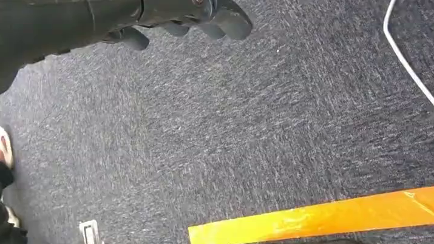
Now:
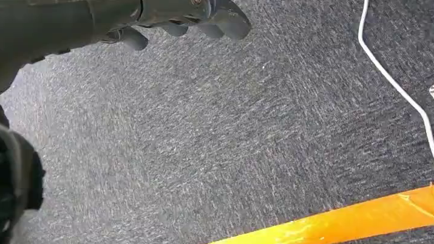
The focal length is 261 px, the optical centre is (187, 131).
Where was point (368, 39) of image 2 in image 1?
[393, 28]
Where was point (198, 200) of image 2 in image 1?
[200, 181]
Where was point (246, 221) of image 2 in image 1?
[246, 205]
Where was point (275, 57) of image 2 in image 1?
[292, 41]
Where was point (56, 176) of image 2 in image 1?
[58, 147]
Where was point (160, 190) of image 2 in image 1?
[162, 168]
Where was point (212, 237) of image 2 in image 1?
[211, 218]
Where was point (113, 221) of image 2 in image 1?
[113, 194]
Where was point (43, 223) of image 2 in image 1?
[44, 190]
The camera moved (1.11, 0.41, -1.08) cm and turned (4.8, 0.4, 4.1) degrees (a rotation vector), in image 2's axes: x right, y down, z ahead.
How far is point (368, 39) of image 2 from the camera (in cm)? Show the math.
Match in image 1: (393, 28)
Lens distortion: small
With the camera's turn undone = (393, 28) rotated by (-4.8, -0.4, -4.1) degrees = (377, 39)
Shift in x = 377 - 368 = 9 px, too small to triangulate
Depth ≈ 50.8 cm
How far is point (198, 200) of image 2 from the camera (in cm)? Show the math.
Match in image 1: (200, 181)
Lens distortion: small
With the camera's turn undone = (200, 181) rotated by (-4.8, -0.4, -4.1) degrees = (203, 203)
Shift in x = 203 - 198 = 5 px, too small to triangulate
Depth ≈ 70.8 cm
